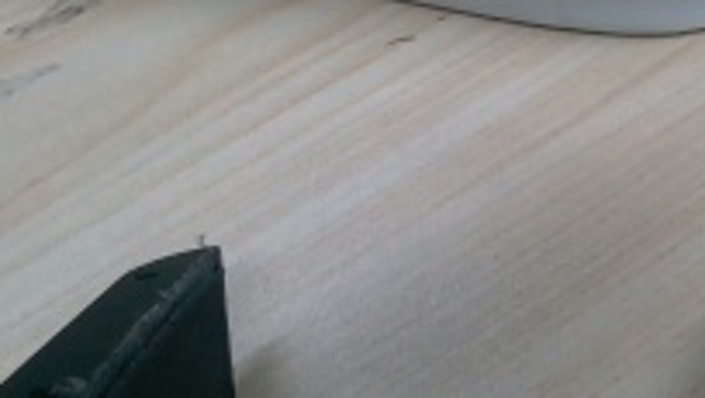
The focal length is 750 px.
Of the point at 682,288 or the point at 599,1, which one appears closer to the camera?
the point at 682,288

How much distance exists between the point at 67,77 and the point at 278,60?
0.038m

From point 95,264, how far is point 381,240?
4.5cm

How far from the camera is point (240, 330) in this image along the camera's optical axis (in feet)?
0.373

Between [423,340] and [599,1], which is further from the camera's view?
[599,1]

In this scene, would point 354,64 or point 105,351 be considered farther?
point 354,64

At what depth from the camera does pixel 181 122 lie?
135 millimetres

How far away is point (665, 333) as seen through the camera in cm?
10.5

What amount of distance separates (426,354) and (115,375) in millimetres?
52

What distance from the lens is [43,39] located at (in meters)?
0.149

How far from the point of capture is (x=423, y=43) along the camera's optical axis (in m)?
0.139

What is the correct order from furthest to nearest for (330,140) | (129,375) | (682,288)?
(330,140)
(682,288)
(129,375)

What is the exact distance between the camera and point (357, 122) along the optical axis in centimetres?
13.1

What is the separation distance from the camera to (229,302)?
115 millimetres

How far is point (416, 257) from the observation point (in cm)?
11.7

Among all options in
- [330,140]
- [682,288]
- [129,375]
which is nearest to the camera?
[129,375]

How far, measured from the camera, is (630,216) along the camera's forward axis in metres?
0.116

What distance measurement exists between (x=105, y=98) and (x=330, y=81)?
0.130 feet

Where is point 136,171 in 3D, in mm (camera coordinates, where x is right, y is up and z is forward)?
(-35, 4, 131)

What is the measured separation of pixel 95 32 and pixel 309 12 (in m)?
0.040

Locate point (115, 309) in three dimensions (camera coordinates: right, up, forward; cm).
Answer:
(-2.3, -1.1, 7.7)

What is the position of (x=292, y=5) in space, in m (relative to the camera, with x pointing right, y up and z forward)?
(-0.011, 0.037, 0.148)

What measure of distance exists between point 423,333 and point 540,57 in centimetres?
5.7
